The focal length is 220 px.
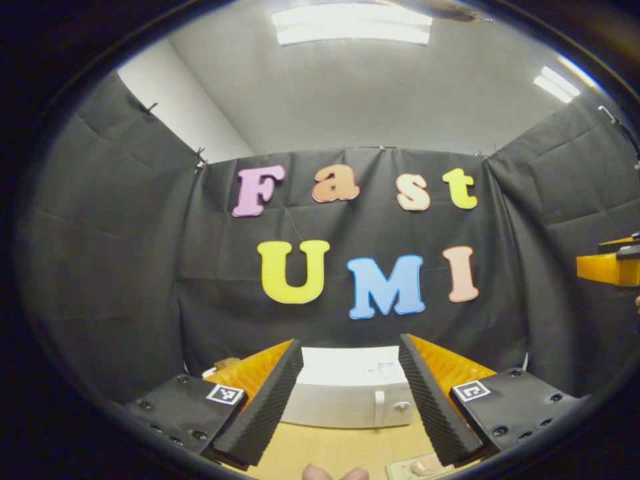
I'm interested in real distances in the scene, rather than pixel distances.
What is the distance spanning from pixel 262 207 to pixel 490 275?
1323 mm

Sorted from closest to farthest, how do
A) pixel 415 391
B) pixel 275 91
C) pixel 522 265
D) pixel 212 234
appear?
pixel 415 391, pixel 522 265, pixel 212 234, pixel 275 91

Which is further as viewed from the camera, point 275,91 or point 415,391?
point 275,91

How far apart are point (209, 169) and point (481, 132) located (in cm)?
350.2

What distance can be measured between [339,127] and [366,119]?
0.444m

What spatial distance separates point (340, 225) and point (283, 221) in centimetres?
29.8

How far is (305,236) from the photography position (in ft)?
3.468

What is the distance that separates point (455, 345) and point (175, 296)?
1.489m

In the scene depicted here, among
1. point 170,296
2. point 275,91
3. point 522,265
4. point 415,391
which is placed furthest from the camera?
point 275,91

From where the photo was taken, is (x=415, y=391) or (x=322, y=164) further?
(x=322, y=164)

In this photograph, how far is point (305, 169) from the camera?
3.969 feet

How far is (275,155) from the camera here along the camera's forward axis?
1.283m

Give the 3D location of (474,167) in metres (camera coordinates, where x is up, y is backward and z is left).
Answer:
(0.564, -1.055, -0.997)

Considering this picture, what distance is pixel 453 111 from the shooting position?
1932 mm

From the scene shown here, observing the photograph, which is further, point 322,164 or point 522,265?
point 322,164

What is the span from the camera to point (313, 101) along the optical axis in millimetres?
2298

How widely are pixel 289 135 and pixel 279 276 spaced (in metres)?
2.940

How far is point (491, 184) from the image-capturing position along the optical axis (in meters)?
0.962

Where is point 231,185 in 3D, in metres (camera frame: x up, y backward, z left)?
(0.387, -1.214, 0.565)

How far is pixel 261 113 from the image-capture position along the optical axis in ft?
8.255

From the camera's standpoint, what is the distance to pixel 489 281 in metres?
0.837

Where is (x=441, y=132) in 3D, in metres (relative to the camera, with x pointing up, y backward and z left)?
(1.864, -2.419, -1.739)

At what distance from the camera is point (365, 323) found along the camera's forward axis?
90.7cm
